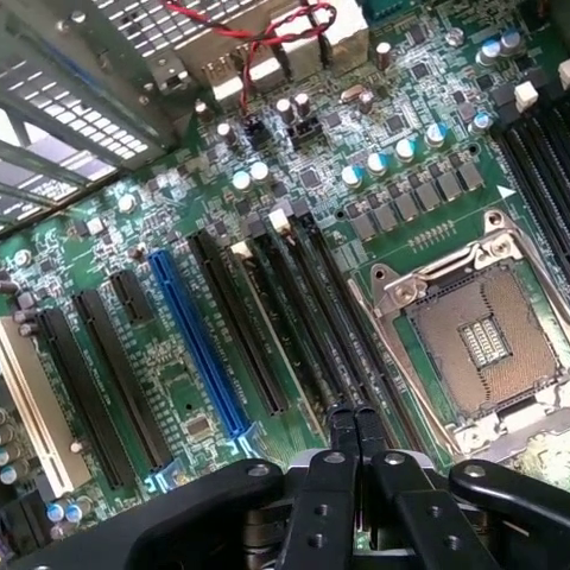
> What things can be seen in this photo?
A green motherboard with a CPU socket, expansion and memory slots, capacitors, a red and black cable, parts of a metal case, and a black gripper.
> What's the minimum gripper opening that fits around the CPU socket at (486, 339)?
7.6 cm.
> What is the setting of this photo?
Inside an open computer case
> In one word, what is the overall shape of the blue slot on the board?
Rectangular
